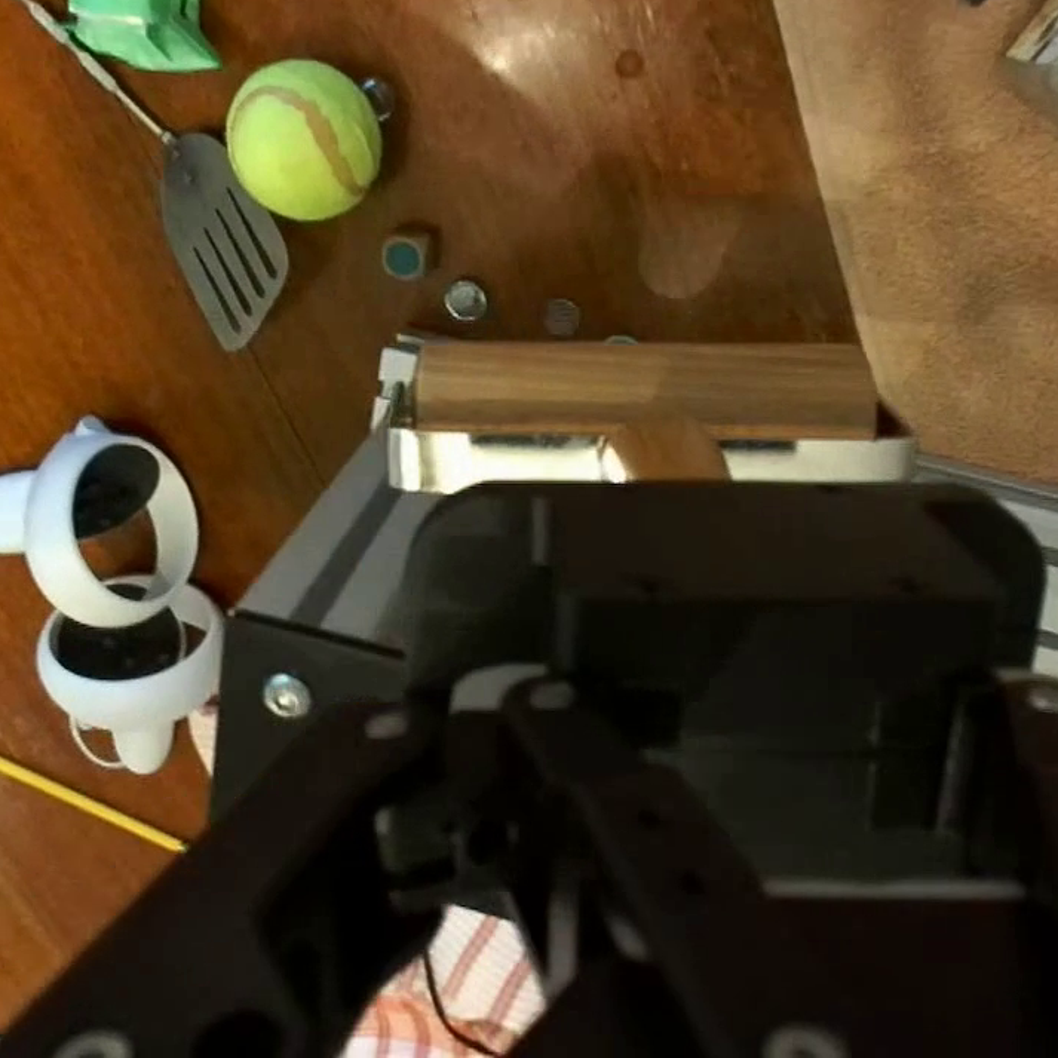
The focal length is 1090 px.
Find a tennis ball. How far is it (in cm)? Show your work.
Position in the image: (303, 140)
Edge pixels: (303, 60), (303, 221)
Size in the image = 221 − 60 = 161 px
Real size ≈ 6.2 cm
Depth = focal length × real size ÷ size in the image = 1090 × 6.2 ÷ 161 = 42.0 cm
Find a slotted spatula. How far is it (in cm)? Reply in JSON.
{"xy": [223, 242], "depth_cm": 49.6}
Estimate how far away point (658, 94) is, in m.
0.460
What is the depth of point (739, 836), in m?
0.138
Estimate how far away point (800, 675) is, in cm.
13.2
